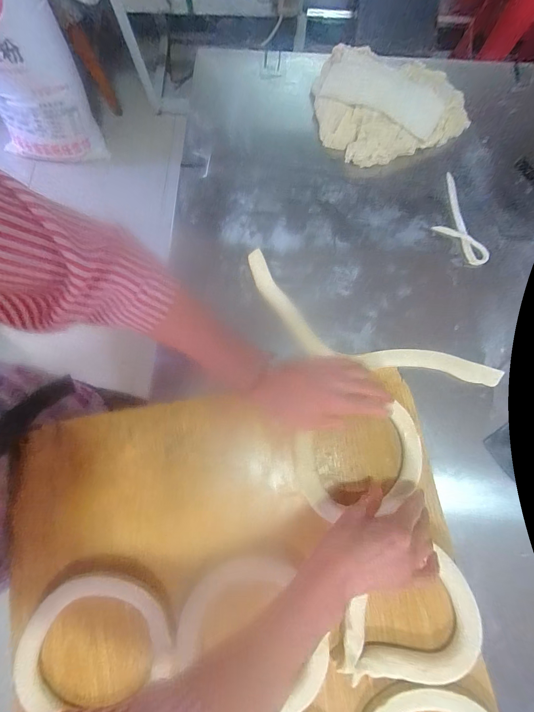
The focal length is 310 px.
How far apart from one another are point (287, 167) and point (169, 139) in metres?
1.388

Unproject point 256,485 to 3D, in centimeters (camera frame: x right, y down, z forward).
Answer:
(-1.3, 16.9, 40.6)

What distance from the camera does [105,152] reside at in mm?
1481

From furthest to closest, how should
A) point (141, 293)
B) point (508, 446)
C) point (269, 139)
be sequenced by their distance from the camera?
point (269, 139) → point (508, 446) → point (141, 293)

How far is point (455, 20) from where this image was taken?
1315 mm

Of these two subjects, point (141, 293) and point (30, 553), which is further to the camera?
point (30, 553)

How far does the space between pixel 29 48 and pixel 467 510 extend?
180.4 centimetres

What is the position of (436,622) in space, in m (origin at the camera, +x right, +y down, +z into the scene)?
(0.200, 0.314, 0.368)

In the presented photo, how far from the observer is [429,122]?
466mm

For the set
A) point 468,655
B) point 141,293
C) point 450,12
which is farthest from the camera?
point 450,12

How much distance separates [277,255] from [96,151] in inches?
60.26

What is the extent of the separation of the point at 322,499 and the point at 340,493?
1.11 inches

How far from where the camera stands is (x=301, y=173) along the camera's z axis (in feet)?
1.601

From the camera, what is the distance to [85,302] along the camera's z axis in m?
0.258

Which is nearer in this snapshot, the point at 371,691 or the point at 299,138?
the point at 371,691

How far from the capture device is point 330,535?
311 mm

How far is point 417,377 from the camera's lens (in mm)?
430

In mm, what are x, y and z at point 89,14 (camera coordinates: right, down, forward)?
(-634, -1220, 1118)

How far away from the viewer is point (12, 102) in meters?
1.291

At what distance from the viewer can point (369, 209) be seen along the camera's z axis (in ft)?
1.564

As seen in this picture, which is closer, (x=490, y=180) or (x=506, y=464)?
(x=506, y=464)

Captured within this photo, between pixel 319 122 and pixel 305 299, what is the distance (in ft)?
0.933

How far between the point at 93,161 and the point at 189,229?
1.476 m
